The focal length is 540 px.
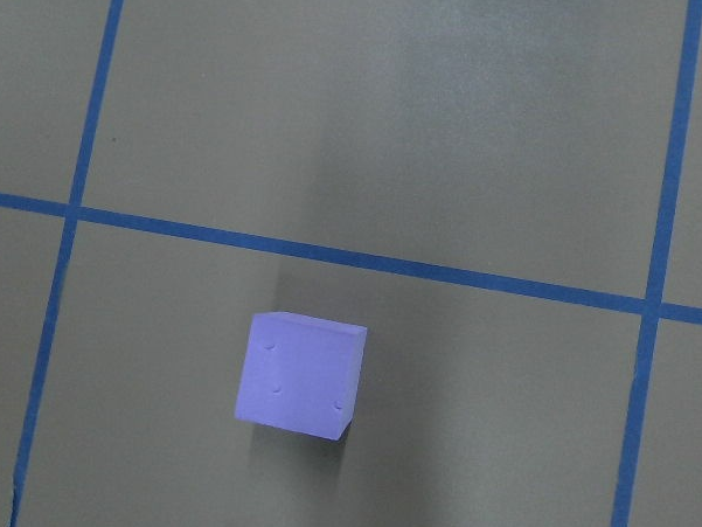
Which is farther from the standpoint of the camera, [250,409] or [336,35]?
[336,35]

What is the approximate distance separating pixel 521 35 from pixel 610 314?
19.1 cm

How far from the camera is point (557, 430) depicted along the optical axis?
0.338m

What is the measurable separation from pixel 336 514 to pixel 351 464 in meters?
0.034

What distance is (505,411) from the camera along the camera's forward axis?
0.343 metres

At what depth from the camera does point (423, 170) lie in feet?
1.178

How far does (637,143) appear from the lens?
340 millimetres

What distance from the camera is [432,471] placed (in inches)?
13.69

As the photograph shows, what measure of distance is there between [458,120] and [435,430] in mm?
204

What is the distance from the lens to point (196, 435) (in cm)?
37.2

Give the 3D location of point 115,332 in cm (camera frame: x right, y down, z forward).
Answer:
(-16.8, 4.9, 38.5)

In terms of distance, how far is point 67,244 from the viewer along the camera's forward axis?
1.295 ft

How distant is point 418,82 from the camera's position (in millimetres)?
363

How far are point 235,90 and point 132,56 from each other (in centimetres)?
8.4

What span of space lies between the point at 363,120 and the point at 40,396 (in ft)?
0.996

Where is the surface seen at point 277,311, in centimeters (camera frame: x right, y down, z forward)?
(-5.0, 3.3, 36.9)

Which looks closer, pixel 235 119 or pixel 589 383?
pixel 589 383

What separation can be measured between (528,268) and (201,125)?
24.6 cm

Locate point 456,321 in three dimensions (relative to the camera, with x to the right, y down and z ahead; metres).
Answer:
(0.069, 0.038, 0.351)

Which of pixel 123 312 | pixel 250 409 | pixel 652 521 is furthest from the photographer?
pixel 123 312

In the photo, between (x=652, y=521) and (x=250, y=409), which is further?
(x=652, y=521)

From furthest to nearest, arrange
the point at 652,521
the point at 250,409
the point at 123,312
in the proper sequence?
the point at 123,312 → the point at 652,521 → the point at 250,409

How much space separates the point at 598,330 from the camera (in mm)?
337
